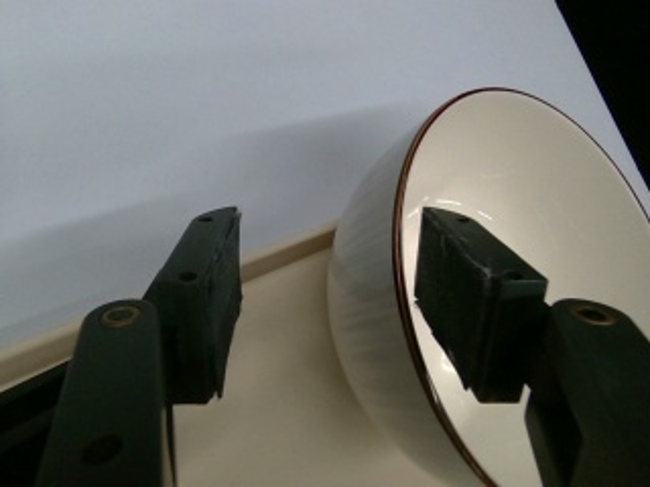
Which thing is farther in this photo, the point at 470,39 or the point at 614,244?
the point at 470,39

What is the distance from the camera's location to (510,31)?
0.905 ft

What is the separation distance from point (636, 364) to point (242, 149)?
13.1 centimetres

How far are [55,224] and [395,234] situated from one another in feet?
0.32

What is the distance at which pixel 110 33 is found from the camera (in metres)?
0.14

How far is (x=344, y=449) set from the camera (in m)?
0.15

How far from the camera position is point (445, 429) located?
0.09 metres

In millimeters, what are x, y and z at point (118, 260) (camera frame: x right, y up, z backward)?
(-62, -5, -128)

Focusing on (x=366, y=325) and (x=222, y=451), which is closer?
(x=366, y=325)

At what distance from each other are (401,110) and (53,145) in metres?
0.14

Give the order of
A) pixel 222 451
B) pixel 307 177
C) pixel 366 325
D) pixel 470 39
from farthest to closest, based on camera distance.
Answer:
pixel 470 39 → pixel 307 177 → pixel 222 451 → pixel 366 325

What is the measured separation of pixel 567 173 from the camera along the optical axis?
15.8 centimetres

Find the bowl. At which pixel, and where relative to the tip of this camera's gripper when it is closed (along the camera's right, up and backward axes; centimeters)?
(590, 242), offset (9.2, 0.2, -5.2)

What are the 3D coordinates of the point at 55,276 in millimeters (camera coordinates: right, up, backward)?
(-75, -9, -118)

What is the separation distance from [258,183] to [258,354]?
60 mm

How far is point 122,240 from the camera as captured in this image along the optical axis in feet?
0.43

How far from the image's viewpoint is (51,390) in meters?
0.07

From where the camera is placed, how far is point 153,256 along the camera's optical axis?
13.4 centimetres
